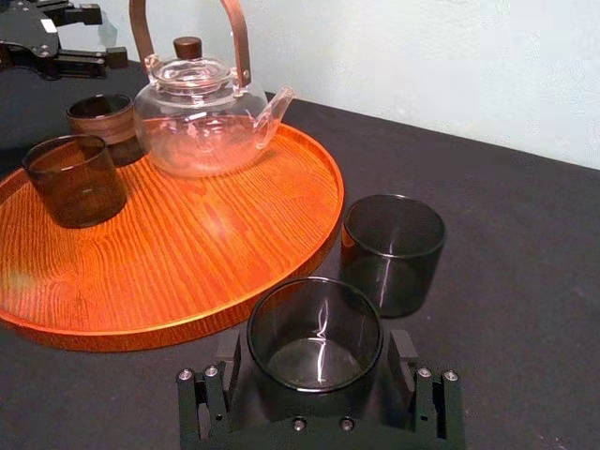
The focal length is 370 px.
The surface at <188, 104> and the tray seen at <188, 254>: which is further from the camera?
the surface at <188, 104>
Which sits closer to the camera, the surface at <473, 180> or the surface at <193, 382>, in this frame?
the surface at <193, 382>
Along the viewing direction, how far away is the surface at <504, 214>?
33.7 cm
